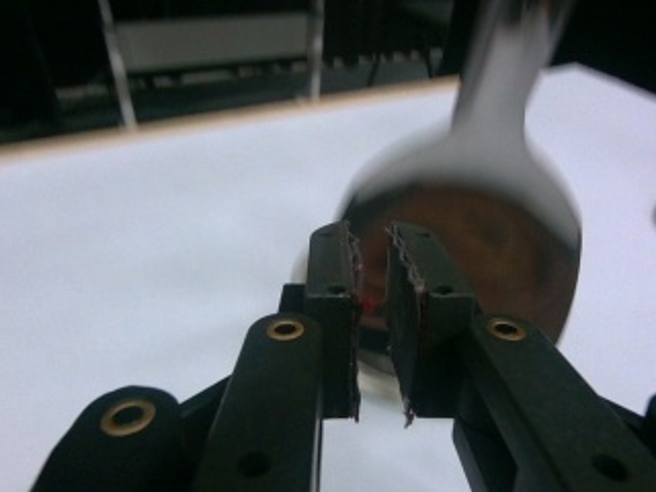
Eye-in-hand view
1. Of point 351,85 and point 603,39, which lies nearer to the camera?
point 603,39
2. Pick the nearer of point 238,454 and point 66,349.
point 238,454
3. How far is point 652,83 from me, looking through this camera (inches)?
44.2 inches
4. What's the depth to point 238,322 (inches)?
9.2 inches
5. Give the 3D distance separating point 232,210 and point 66,349. (Unit: inches)
5.4 inches
6. Tell me how far into the scene point 232,210 sits, measured from the camera. (Unit: inches)
12.2 inches
